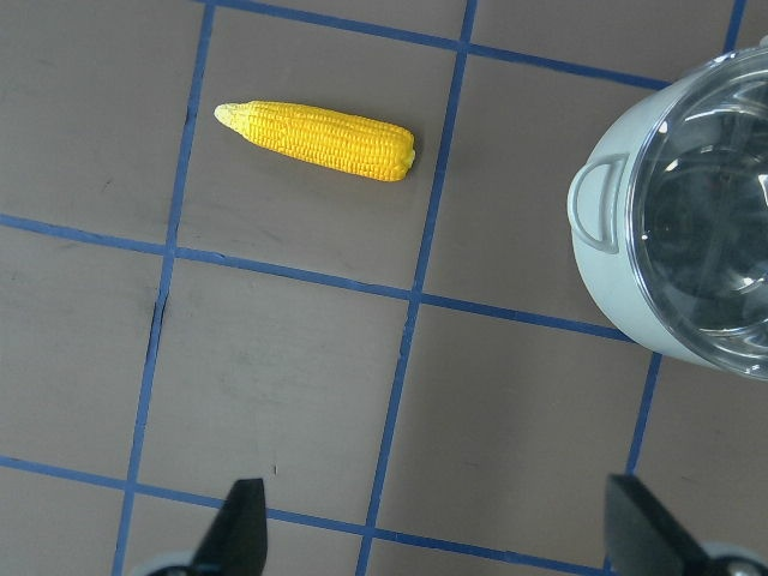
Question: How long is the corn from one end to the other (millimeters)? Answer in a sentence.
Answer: Measured end to end, the corn is approximately 185 millimeters.

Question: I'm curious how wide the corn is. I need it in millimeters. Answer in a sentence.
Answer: The corn is roughly 48 millimeters across.

